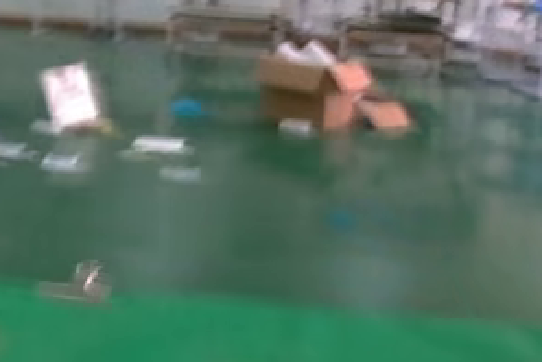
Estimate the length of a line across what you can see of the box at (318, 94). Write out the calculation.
Real size ~ 58.3 cm
Opposite edges: (262, 89), (355, 98)
Apparent size = sqrt((355 - 262)**2 + (98 - 89)**2) = 93 px
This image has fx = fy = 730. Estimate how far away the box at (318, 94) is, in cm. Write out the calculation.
Distance from the camera = focal length * real size / apparent size = 730 * 58.3 / 93 = 457.6 cm
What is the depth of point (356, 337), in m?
0.720
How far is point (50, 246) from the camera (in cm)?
264.9
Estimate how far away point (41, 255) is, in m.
2.577
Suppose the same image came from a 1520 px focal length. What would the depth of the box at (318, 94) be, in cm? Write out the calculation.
Distance from the camera = focal length * real size / apparent size = 1520 * 58.3 / 93 = 952.9 cm
